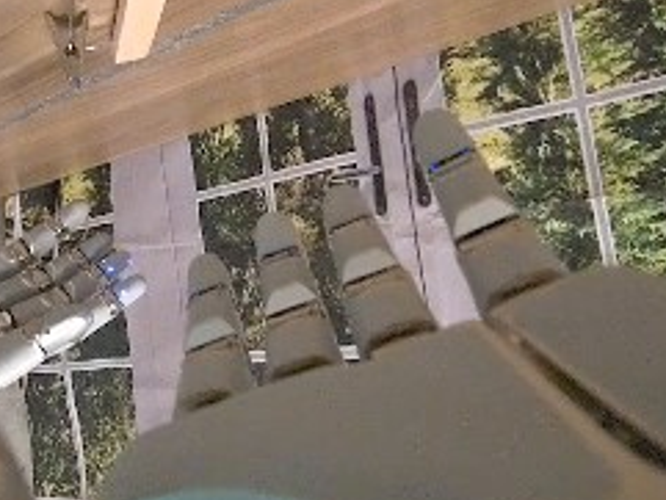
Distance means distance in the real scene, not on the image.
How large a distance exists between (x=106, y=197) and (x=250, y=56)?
1.340ft

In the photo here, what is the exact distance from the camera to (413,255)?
0.679 metres

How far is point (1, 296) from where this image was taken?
366 millimetres

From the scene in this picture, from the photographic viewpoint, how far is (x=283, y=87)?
26.43 inches

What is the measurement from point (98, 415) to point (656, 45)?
0.784 metres

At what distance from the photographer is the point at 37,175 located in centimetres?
84.6

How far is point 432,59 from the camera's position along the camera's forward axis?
0.665 meters

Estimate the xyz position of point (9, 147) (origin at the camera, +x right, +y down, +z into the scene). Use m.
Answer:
(-0.397, -0.115, 0.684)

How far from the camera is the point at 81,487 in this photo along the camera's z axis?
89.8cm

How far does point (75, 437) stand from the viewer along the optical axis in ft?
2.951

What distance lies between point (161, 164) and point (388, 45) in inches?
14.23

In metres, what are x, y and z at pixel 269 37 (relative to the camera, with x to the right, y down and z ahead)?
(-0.058, -0.170, 0.526)

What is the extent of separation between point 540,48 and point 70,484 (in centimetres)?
83.3

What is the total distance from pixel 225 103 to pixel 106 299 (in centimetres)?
34.8

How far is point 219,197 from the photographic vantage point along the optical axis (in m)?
0.783

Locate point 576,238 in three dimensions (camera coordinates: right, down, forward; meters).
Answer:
(0.208, -0.011, 0.621)

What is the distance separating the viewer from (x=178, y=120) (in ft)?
2.356
